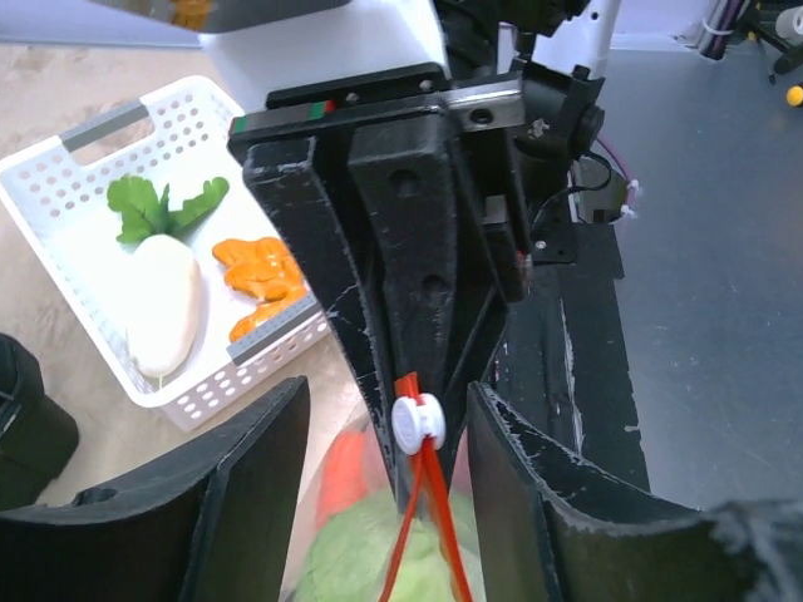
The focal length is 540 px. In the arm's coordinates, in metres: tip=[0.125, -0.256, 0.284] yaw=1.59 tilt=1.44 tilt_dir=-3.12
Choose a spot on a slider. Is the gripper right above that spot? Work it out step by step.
Slider: pixel (418, 423)
Going straight down, the gripper lands at: (388, 411)
Error right in the image ≈ 0.009 m
Error up in the image ≈ -0.004 m
Image right, in the arm's axes = (cos(yaw), sin(yaw)) = (cos(1.59), sin(1.59)) = (-0.019, 1.000)
Image up, in the arm's axes = (-sin(yaw), cos(yaw)) = (-1.000, -0.019)
Move = error right × image right + error up × image up = 0.009 × (-0.019, 1.000) + (-0.004) × (-1.000, -0.019) = (0.004, 0.009) m
New position = tip + move = (0.125, -0.256) + (0.004, 0.009) = (0.129, -0.247) m
Length of the move = √(0.004² + 0.009²) = 0.010 m
Lined up (within 0.02 m)? 0.010 < 0.02, so yes
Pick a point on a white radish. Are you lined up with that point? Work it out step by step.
White radish: pixel (162, 301)
Going straight down, the gripper lands at: (388, 411)
Error right in the image ≈ -0.194 m
Error up in the image ≈ 0.178 m
Image right, in the arm's axes = (cos(yaw), sin(yaw)) = (cos(1.59), sin(1.59)) = (-0.019, 1.000)
Image up, in the arm's axes = (-sin(yaw), cos(yaw)) = (-1.000, -0.019)
Move = error right × image right + error up × image up = -0.194 × (-0.019, 1.000) + 0.178 × (-1.000, -0.019) = (-0.174, -0.197) m
New position = tip + move = (0.125, -0.256) + (-0.174, -0.197) = (-0.049, -0.453) m
Length of the move = √((-0.174)² + (-0.197)²) = 0.263 m
Lined up (within 0.02 m)? 0.263 ≥ 0.02, so no
